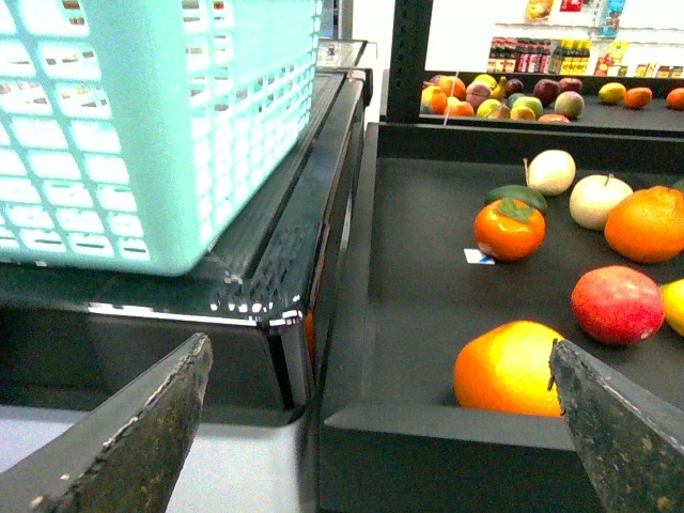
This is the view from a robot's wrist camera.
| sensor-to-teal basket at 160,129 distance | 6.1 inches. |
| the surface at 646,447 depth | 2.9 inches. |
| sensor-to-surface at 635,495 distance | 3.0 inches. |
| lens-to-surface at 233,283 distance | 7.5 inches. |
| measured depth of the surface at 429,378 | 15.0 inches. |
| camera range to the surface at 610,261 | 23.1 inches. |
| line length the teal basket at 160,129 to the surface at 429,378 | 12.2 inches. |
